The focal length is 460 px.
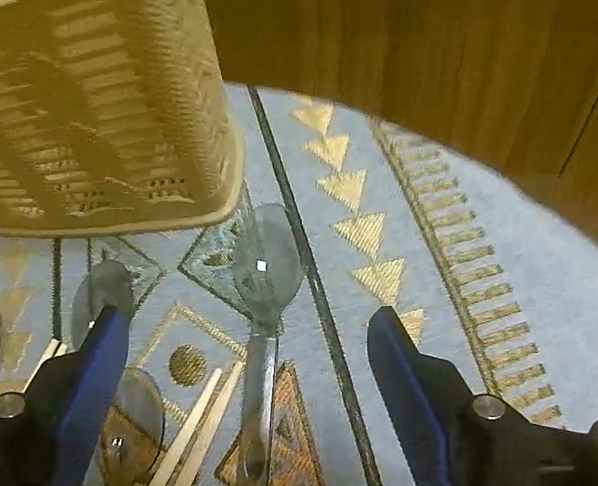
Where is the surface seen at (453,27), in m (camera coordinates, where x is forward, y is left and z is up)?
(0.399, -0.159, 0.209)

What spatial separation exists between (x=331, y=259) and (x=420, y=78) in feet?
1.076

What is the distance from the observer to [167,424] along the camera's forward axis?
178 millimetres

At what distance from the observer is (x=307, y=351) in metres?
0.193

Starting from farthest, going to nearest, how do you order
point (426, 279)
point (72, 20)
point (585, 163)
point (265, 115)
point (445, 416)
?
point (585, 163)
point (265, 115)
point (426, 279)
point (72, 20)
point (445, 416)

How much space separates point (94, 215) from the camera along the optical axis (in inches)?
8.88

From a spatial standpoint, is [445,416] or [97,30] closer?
[445,416]

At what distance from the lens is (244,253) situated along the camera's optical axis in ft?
0.717

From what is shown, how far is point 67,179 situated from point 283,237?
110 mm

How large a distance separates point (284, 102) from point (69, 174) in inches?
5.33

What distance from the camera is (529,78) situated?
448 mm

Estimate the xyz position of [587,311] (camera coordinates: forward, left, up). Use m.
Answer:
(0.191, -0.143, -0.036)

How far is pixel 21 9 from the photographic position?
0.379 ft

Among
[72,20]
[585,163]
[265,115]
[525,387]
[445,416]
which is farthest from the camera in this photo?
[585,163]

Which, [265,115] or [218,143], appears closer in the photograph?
[218,143]

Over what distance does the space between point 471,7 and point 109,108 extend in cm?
36.6

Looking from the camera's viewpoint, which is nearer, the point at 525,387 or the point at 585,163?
the point at 525,387

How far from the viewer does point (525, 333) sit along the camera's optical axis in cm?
18.8

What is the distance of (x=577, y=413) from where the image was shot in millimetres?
167

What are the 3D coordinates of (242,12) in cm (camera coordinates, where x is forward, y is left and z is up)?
(38.7, 5.0, 21.6)

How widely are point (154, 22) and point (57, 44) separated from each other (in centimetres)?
3.6

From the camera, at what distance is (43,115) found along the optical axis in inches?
6.32

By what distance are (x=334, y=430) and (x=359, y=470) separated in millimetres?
20
